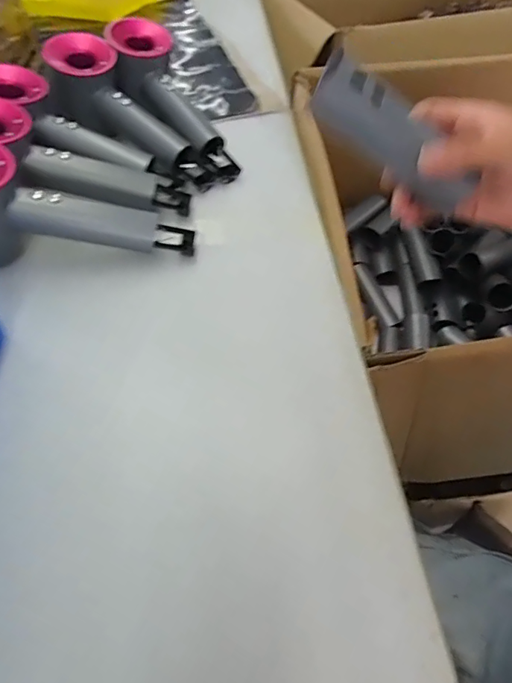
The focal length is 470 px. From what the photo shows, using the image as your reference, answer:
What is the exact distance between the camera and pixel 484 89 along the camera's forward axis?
680 millimetres

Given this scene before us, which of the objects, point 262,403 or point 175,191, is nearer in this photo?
point 262,403

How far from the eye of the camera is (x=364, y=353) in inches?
15.94

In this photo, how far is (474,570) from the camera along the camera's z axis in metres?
0.402

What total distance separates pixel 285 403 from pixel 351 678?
0.184 m

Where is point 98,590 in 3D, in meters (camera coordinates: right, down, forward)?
(-0.093, 0.147, 0.271)

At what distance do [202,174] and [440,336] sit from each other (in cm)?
41.2

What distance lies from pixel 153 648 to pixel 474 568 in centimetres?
28.1

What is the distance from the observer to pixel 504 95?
27.15 inches

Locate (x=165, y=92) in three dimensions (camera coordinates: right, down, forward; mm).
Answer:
(-105, -288, 536)

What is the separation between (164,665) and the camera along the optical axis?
9.90 inches

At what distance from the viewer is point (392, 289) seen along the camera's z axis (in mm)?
760

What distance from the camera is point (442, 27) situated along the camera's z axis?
80.5 centimetres

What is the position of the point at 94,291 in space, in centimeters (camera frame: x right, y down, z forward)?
(-14.3, -4.5, 40.6)

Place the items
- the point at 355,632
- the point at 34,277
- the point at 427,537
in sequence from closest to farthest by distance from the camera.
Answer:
the point at 355,632
the point at 34,277
the point at 427,537

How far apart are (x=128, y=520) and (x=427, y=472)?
0.350 m

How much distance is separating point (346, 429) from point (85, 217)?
29.0 cm

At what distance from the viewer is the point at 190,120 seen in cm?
53.3

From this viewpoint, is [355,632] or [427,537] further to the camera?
[427,537]

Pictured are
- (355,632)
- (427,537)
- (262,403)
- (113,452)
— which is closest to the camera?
(355,632)

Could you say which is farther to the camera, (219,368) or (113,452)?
(219,368)

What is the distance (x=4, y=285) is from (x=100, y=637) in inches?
12.35

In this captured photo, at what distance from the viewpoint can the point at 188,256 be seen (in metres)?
0.448
